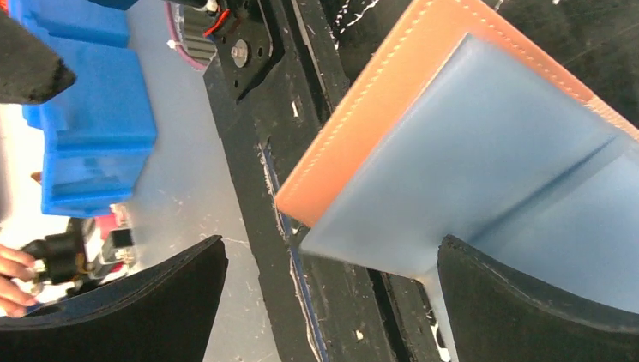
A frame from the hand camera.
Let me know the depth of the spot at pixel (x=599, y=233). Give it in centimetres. It's roughly 11.7 cm from the lens.
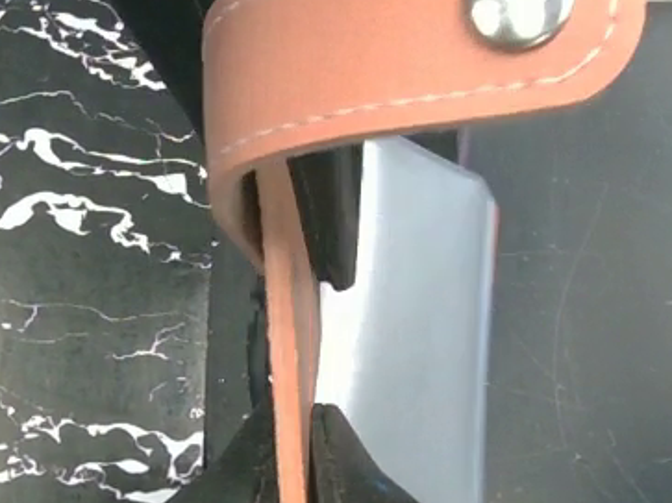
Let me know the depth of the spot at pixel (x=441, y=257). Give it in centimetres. It's roughly 19.8 cm from the lens.
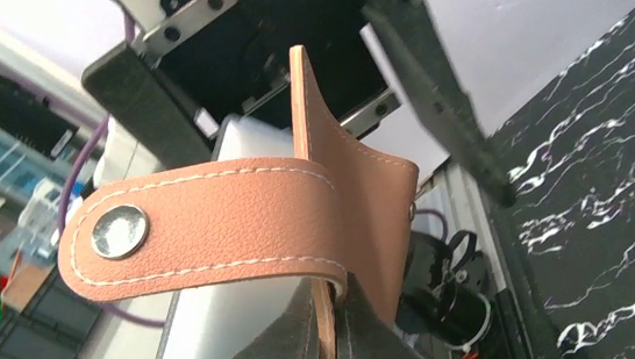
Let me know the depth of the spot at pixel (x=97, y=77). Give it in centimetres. It's roughly 17.8 cm from the lens.
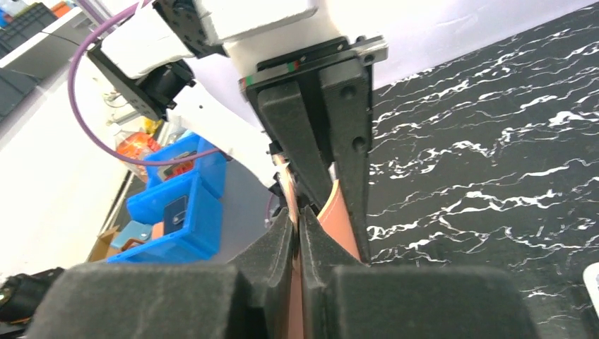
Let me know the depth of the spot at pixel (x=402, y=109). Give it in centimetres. It's roughly 66.0 cm from the lens.
